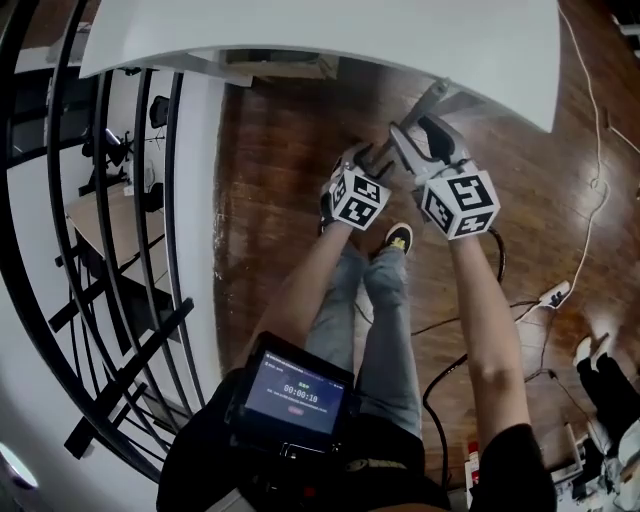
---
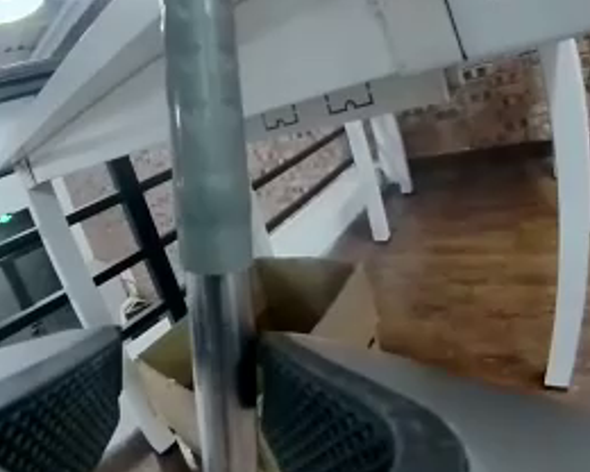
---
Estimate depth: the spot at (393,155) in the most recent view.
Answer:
1.74 m.
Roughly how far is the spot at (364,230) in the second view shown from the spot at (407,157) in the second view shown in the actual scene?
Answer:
0.72 m.
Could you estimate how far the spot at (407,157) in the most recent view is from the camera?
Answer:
2.05 m.
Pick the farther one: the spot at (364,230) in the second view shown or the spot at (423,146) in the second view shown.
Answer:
The spot at (423,146) in the second view shown.
